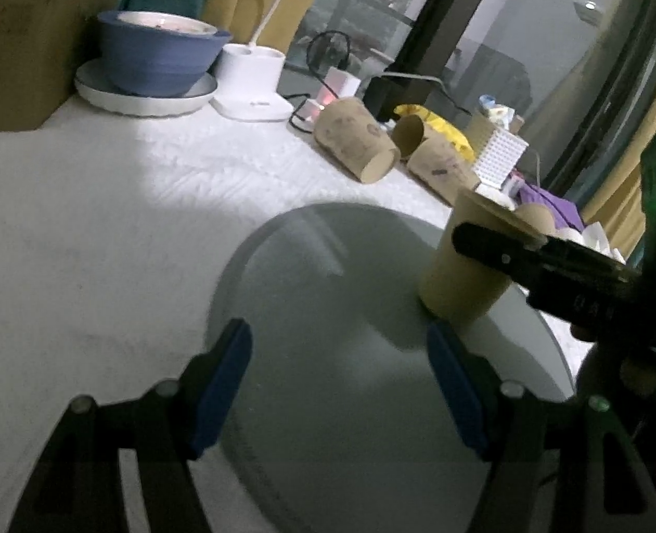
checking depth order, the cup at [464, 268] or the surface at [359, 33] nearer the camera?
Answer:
The nearer one is the cup at [464, 268].
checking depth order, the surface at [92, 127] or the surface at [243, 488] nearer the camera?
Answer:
The nearer one is the surface at [243, 488].
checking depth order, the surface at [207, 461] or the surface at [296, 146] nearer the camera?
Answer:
The nearer one is the surface at [207, 461].
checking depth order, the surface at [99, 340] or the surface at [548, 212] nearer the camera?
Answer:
The nearer one is the surface at [99, 340].
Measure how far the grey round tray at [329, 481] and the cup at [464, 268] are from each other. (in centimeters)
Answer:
14.1 centimetres
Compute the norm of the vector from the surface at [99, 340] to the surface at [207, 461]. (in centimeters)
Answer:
I get 7.2 centimetres.
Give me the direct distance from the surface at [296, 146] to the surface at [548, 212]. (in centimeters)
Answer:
roughly 34.7 centimetres
